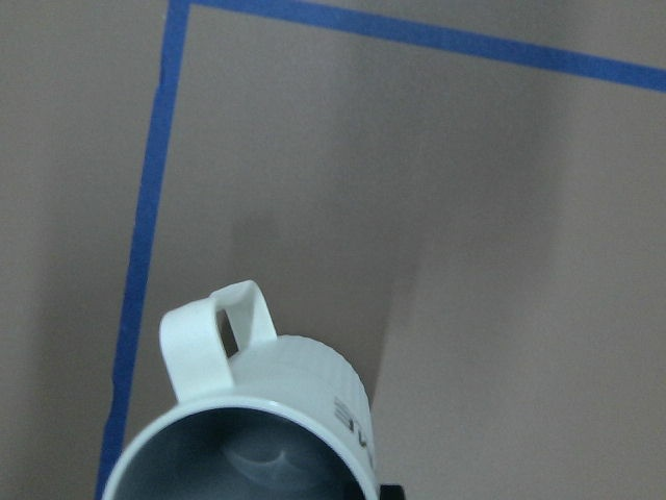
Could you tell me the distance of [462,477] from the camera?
0.770ft

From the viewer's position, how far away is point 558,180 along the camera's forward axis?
0.225 metres

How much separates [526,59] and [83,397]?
262mm

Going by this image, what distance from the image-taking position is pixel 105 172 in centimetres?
22.4

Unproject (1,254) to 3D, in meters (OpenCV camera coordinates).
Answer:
(-0.157, 0.003, 0.226)

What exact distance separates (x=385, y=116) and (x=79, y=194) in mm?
147

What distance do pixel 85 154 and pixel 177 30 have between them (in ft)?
0.233

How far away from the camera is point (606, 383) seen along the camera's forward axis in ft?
0.761

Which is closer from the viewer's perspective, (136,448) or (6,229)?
(136,448)

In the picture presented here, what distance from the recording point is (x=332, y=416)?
0.458 ft

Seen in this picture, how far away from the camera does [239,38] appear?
0.722 feet

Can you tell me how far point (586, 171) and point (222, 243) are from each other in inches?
6.85

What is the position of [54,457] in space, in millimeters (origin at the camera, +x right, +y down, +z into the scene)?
(-136, 102, 233)

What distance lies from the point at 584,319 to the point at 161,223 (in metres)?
0.206

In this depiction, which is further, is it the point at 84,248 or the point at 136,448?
the point at 84,248

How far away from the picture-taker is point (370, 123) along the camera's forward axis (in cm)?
22.3

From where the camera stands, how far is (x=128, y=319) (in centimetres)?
22.9

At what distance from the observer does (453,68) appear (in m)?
0.222

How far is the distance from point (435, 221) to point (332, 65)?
0.284ft

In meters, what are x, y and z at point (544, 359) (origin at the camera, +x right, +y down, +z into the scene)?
(0.101, 0.053, 0.231)

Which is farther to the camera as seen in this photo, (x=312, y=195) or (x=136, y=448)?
(x=312, y=195)
